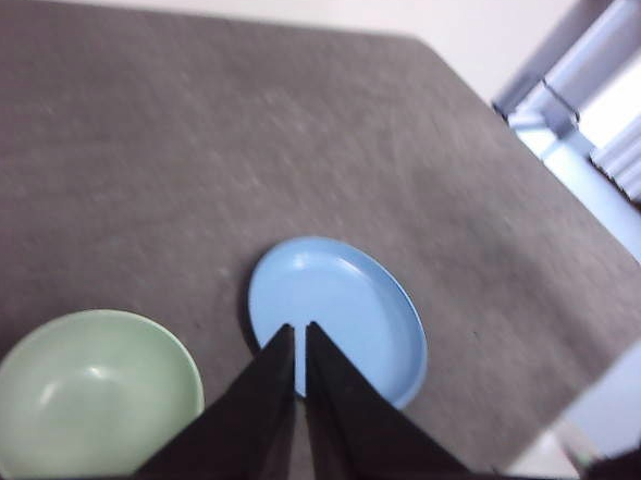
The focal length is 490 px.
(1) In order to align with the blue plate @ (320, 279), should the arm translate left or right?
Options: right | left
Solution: right
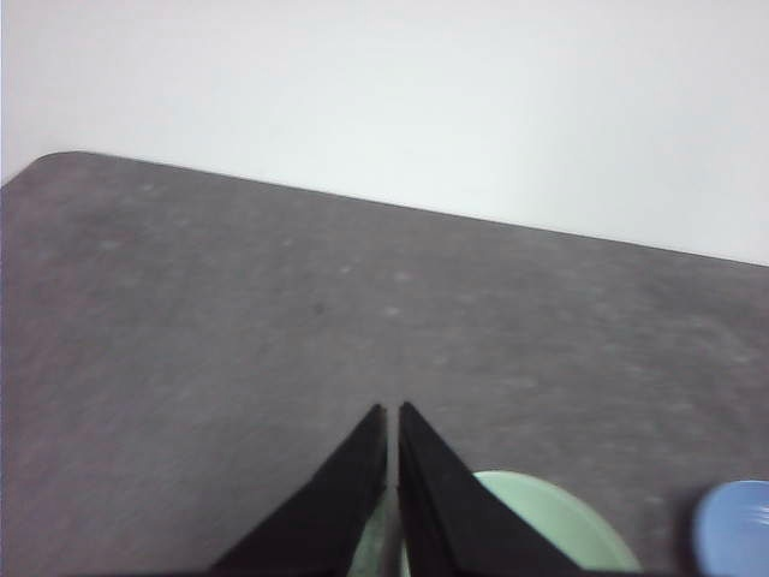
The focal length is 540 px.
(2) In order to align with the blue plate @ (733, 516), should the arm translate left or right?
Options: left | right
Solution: right
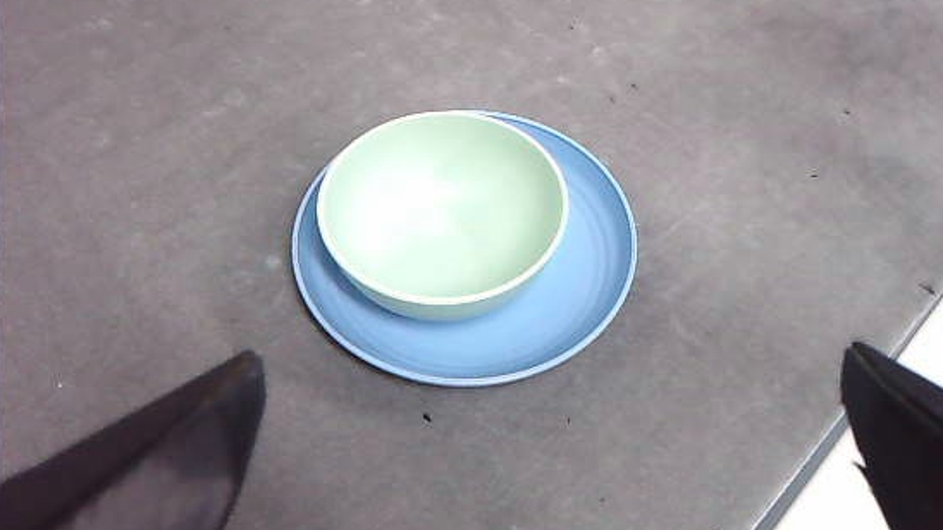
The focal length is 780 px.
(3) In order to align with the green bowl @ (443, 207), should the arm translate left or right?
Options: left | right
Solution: left
